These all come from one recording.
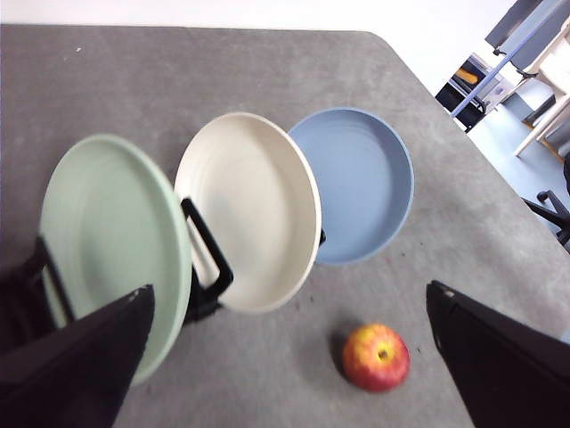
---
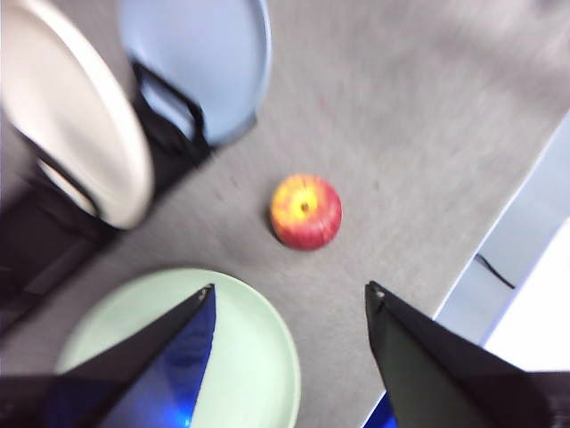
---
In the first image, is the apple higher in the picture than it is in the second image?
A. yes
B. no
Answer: B
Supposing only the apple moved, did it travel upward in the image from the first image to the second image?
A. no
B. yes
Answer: B
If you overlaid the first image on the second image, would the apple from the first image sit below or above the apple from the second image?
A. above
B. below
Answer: B
